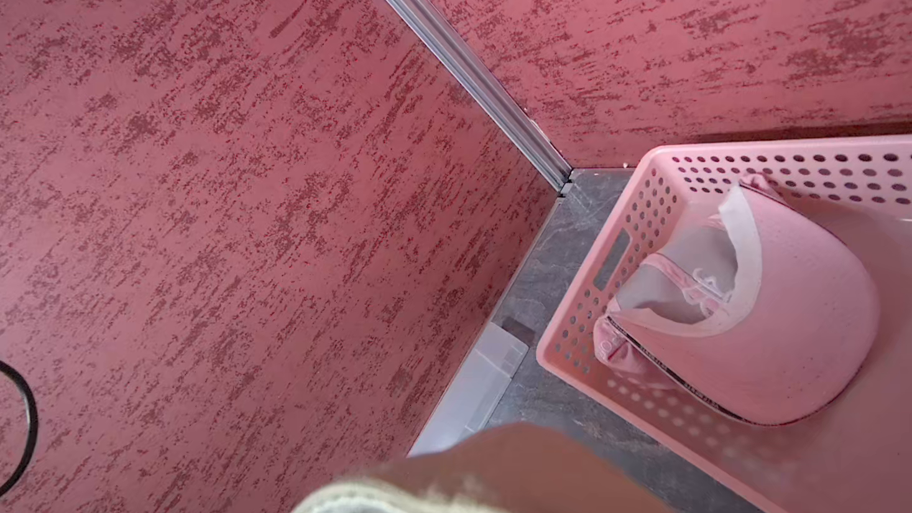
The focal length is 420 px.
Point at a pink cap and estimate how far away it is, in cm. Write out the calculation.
Pixel: (803, 326)
Edge pixels: (689, 392), (820, 226)
Span in pixels = √((820 - 689)² + (392 - 226)²) = 211 px
True span ≈ 15.9 cm
Depth = focal length × true span / span in pixels = 420 × 15.9 / 211 = 31.6 cm
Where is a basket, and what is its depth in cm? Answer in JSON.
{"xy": [616, 270], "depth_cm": 44.7}
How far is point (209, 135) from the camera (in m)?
0.490
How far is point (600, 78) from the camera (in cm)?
51.9
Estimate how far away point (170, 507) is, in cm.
50.0
